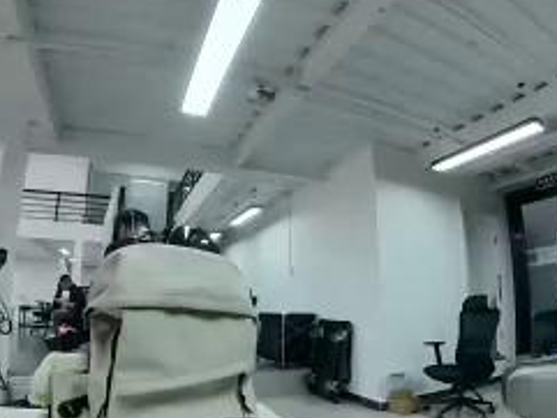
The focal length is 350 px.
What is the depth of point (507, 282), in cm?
433.6
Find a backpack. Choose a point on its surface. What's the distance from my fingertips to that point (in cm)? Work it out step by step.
Where the fingertips would meet: at (264, 415), depth ≈ 11.0 cm
Backpack: at (165, 342), depth ≈ 52.4 cm
Ahead = object depth − fingertip depth = 52.4 − 11.0 = 41.4 cm
Right of the fingertips ≈ -12.5 cm
Down from the fingertips ≈ 8.2 cm
Total distance = √(ahead² + right² + down²) = √(41.4² + (-12.5)² + 8.2²) = 44.0 cm
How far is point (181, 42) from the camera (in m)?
2.25
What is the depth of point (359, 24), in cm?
185.9
